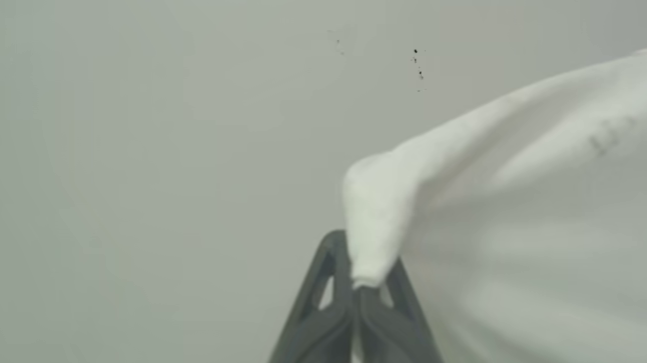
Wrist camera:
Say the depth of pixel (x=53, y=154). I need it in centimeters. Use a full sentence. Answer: From the viewpoint of this photo, pixel (x=53, y=154) is 56.9 centimeters away.
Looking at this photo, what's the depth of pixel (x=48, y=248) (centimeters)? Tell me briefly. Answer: The distance between the lens and pixel (x=48, y=248) is 57.6 centimeters.
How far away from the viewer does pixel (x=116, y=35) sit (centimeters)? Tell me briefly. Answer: The image puts pixel (x=116, y=35) at a depth of 56.2 centimeters.
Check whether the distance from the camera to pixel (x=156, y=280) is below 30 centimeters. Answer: No
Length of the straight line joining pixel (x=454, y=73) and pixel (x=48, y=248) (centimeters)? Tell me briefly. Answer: Pixel (x=454, y=73) and pixel (x=48, y=248) are 50.2 centimeters apart.
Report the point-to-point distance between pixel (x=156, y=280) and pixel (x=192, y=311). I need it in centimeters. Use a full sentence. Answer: The real-world distance between pixel (x=156, y=280) and pixel (x=192, y=311) is approximately 5.4 centimeters.
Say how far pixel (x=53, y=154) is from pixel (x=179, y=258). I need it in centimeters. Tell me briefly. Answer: Between pixel (x=53, y=154) and pixel (x=179, y=258), the distance is 17.8 centimeters.
